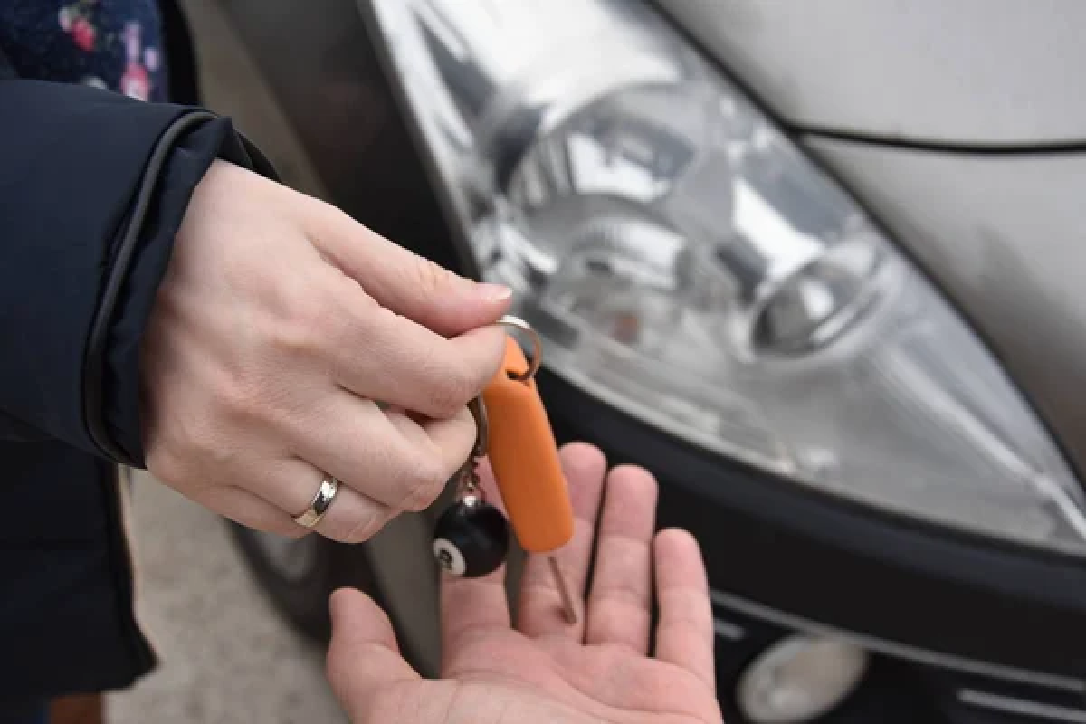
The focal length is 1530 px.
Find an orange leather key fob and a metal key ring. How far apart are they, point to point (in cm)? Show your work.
Orange leather key fob: pixel (527, 458), depth: about 57.7 cm
Metal key ring: pixel (534, 346), depth: about 56.9 cm
Gap in the image plane: about 4.2 cm
Depth gap = 57.7 - 56.9 = 0.8 cm
Distance = sqrt(gap in the image plane^2 + depth gap^2) = sqrt(4.2^2 + 0.8^2) = 4.3 cm
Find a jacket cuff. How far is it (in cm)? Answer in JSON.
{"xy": [149, 274], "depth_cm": 43.9}
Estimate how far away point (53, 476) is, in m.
0.577
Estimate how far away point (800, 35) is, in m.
0.650
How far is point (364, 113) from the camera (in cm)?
66.9
